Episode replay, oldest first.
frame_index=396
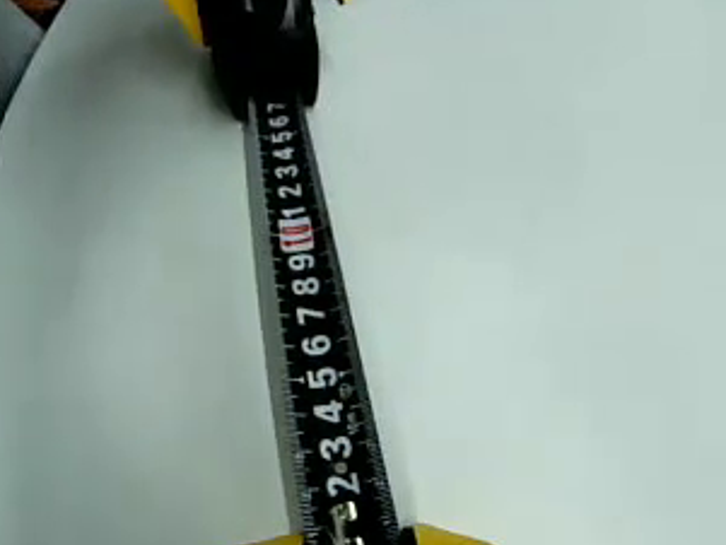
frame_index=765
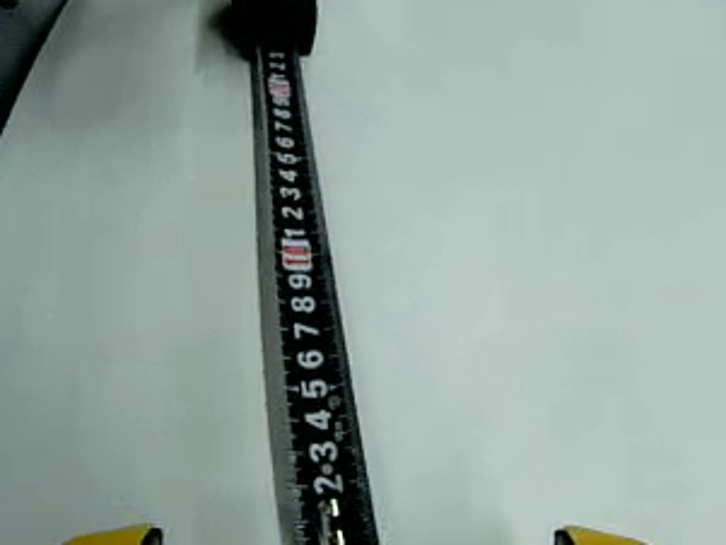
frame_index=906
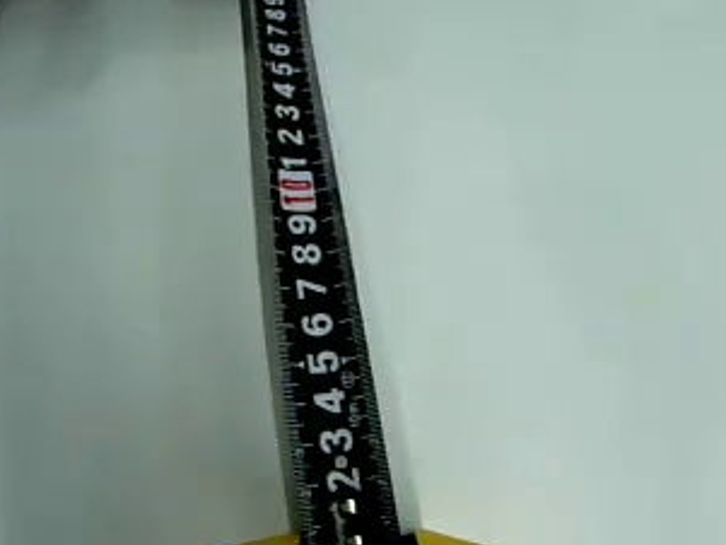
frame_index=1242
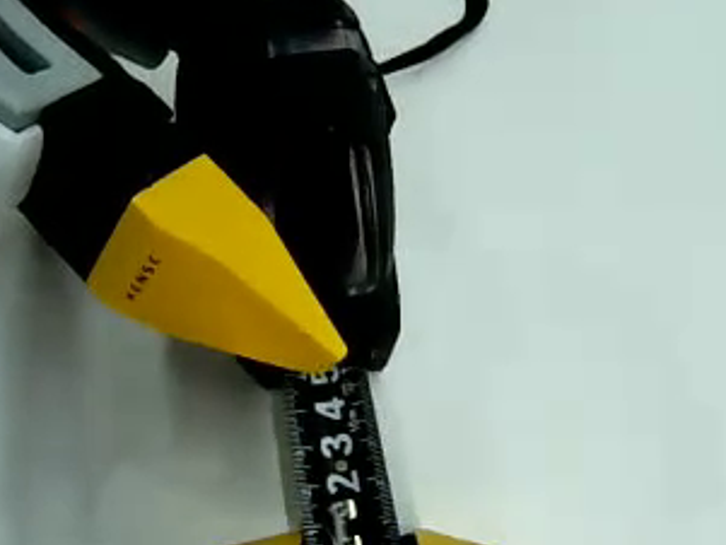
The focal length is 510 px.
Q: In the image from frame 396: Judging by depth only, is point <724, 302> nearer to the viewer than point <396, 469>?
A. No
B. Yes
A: A
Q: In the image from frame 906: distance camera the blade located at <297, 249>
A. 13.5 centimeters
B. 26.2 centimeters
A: A
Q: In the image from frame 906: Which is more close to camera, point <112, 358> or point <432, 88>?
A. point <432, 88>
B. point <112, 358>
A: B
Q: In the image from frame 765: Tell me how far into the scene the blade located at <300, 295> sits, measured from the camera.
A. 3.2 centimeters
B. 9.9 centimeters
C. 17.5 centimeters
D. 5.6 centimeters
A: C
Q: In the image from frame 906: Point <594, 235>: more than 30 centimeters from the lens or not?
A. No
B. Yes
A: A
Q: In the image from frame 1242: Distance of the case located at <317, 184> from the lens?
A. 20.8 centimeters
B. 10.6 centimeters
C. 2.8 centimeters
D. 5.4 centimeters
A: B
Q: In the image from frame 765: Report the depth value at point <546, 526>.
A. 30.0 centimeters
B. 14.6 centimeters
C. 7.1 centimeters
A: B
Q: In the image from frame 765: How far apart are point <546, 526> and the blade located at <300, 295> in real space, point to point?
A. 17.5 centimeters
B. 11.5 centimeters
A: B
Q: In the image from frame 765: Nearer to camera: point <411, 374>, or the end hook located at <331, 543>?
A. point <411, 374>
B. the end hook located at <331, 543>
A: B
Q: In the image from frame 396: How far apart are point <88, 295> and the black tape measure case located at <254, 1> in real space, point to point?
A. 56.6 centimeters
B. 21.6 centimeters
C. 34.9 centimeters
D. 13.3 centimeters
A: D
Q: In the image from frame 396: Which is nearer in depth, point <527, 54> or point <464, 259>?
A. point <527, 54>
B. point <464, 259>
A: B
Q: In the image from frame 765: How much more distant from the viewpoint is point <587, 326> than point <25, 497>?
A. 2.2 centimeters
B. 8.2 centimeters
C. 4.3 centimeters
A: C
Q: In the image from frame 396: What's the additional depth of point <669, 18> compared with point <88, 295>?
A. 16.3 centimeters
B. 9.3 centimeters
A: B
